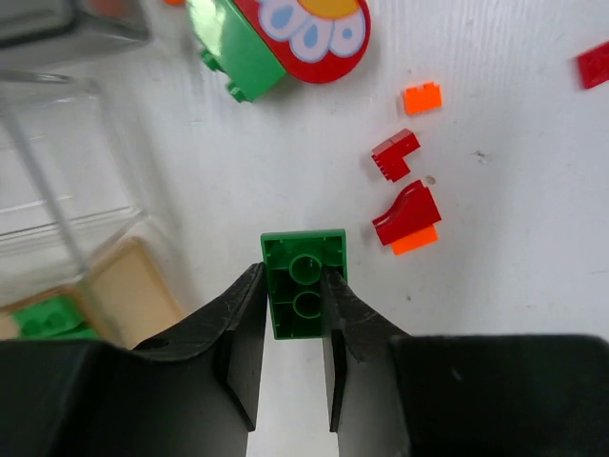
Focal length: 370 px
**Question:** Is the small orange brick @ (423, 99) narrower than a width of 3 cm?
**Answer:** yes

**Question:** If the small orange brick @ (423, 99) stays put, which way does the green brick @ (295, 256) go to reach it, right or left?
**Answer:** right

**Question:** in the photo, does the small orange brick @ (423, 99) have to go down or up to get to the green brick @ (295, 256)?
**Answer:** down

